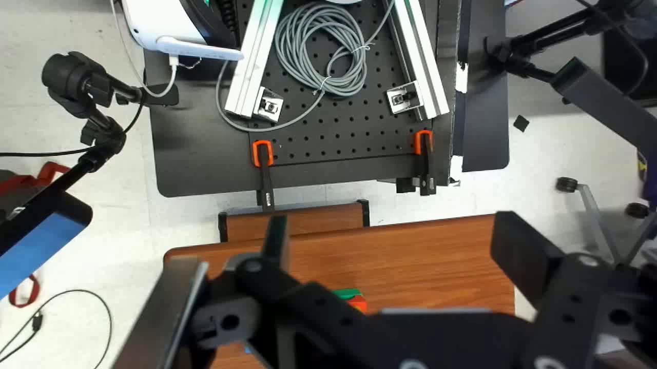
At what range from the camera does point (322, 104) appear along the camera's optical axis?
59.9 cm

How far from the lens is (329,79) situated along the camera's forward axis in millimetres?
585

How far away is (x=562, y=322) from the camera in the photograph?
83 millimetres

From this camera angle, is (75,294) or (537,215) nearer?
(75,294)

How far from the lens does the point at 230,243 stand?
2.004ft

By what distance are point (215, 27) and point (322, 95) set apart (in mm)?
181

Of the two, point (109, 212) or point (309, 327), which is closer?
point (309, 327)

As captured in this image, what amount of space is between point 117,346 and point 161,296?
1484 millimetres

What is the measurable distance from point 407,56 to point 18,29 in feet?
4.121

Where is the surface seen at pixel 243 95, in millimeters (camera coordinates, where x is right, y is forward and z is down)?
(-122, 536, -129)

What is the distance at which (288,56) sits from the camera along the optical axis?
1.893ft

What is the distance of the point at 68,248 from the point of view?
1.256 metres

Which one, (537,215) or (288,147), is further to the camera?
(537,215)

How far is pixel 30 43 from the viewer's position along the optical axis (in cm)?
117.7

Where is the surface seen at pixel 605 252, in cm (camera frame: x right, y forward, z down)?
(112.2, 152.8, 27.0)

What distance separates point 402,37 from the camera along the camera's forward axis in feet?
1.939

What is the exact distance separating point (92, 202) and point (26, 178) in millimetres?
195
